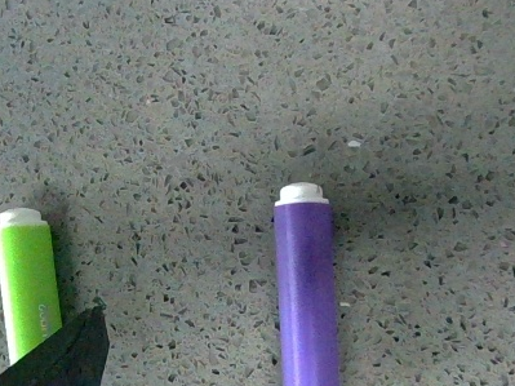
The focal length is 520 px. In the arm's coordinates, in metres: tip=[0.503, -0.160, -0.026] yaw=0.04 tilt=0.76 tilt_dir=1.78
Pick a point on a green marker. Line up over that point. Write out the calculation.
Green marker: pixel (21, 234)
Spot straight below the gripper: (311, 332)
Offset right in the picture ≈ -0.084 m
Offset up in the picture ≈ 0.026 m
Picture right, in the arm's axes = (cos(yaw), sin(yaw)) = (cos(0.04), sin(0.04)) = (0.999, 0.040)
Picture up, in the arm's axes = (-sin(yaw), cos(yaw)) = (-0.040, 0.999)
Move = offset right × picture right + offset up × picture up = -0.084 × (0.999, 0.040) + 0.026 × (-0.040, 0.999) = (-0.085, 0.023) m
New position = tip + move = (0.503, -0.160) + (-0.085, 0.023) = (0.418, -0.137) m
Distance to move = √((-0.085)² + 0.023²) = 0.088 m
Already lined up (within 0.02 m)? 0.088 ≥ 0.02, so no
